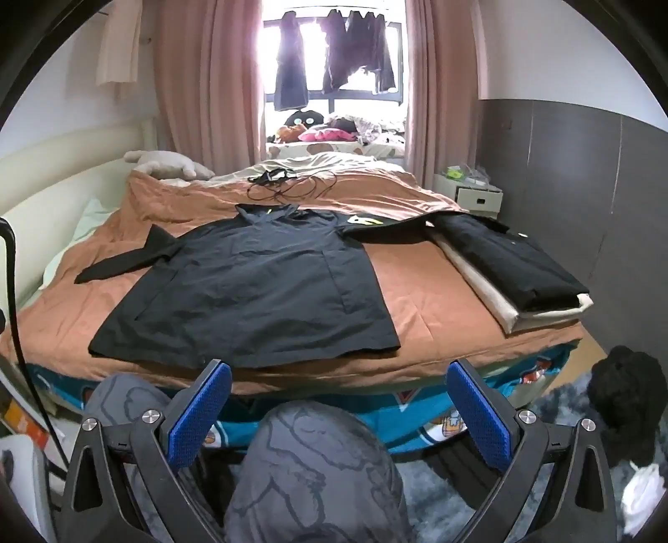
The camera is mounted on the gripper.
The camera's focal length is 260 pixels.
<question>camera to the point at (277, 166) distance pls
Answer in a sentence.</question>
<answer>The point at (277, 166) sits about 1.41 metres away.</answer>
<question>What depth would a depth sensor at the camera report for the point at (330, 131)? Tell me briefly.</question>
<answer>Looks like 1.73 metres.</answer>
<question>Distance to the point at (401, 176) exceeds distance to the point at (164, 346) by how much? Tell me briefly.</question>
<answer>Around 0.86 metres deeper.</answer>
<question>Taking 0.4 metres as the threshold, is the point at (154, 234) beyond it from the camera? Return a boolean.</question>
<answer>true</answer>
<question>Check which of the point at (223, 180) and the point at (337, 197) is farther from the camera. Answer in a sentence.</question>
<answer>I think the point at (223, 180).</answer>
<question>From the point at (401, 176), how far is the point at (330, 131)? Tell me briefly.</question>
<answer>About 0.91 metres, straight-line.</answer>
